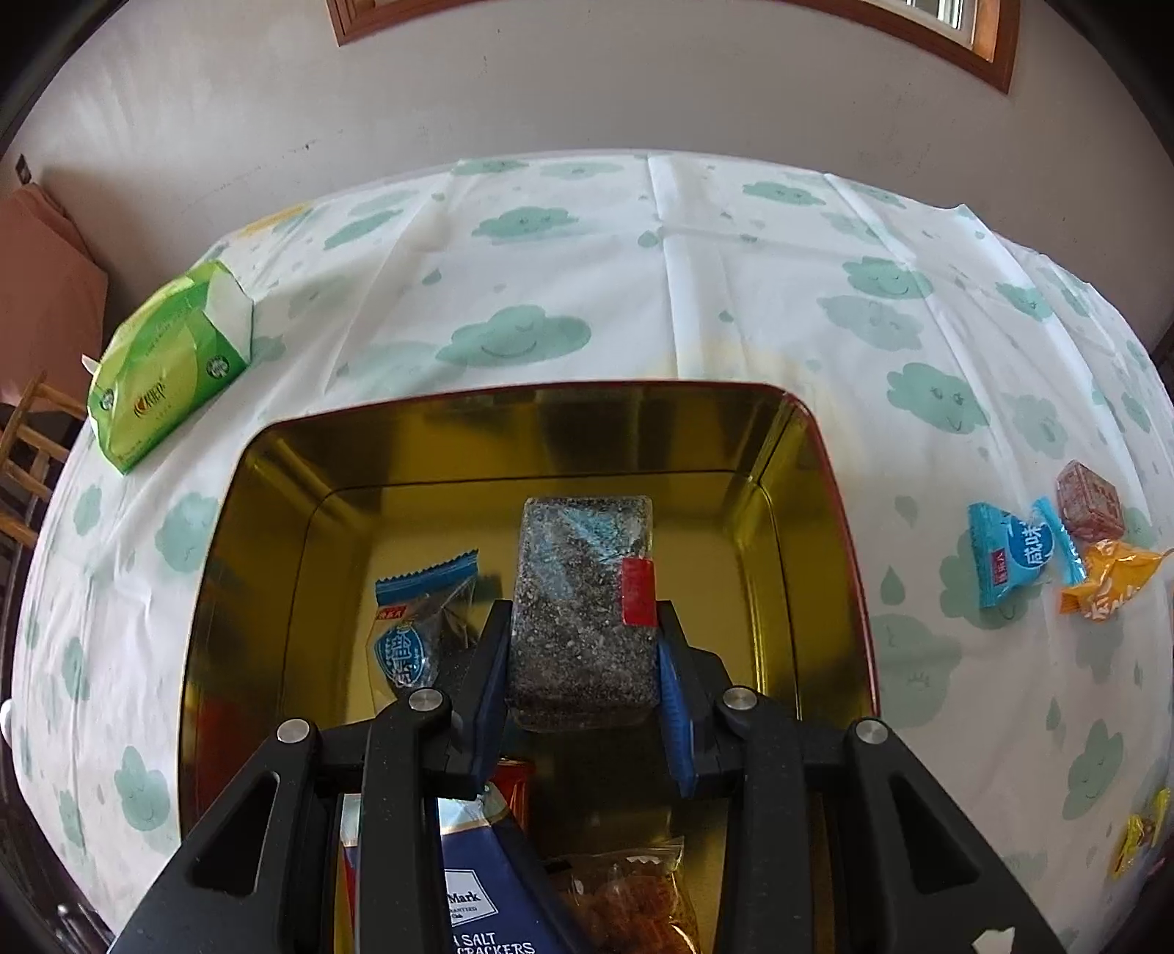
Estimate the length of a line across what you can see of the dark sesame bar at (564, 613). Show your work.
Physical size ~ 3.4 cm
Edge pixels: (512, 615), (656, 612)
Size in pixels = sqrt((656 - 512)**2 + (615 - 612)**2) = 144 px
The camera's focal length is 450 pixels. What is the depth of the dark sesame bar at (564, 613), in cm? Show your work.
Distance = focal length * physical size / size in pixels = 450 * 3.4 / 144 = 10.6 cm
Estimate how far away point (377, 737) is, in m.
0.06
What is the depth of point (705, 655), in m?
0.09
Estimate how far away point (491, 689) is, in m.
0.08
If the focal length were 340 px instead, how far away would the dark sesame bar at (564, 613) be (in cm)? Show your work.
Distance = focal length * physical size / size in pixels = 340 * 3.4 / 144 = 8.0 cm
